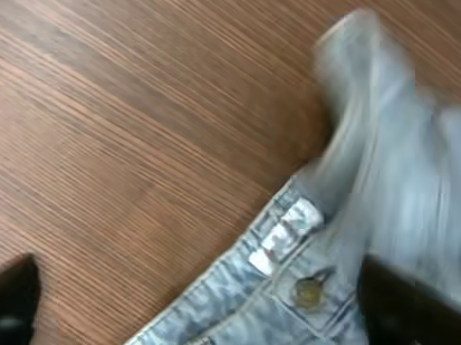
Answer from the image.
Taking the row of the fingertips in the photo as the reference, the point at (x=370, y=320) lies below it.
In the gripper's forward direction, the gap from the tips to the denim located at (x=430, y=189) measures 0.114m.
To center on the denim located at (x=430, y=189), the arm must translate right.
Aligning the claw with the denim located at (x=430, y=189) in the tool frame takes 0.139m to the right and 0.048m down.
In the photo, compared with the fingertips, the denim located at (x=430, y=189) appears higher.
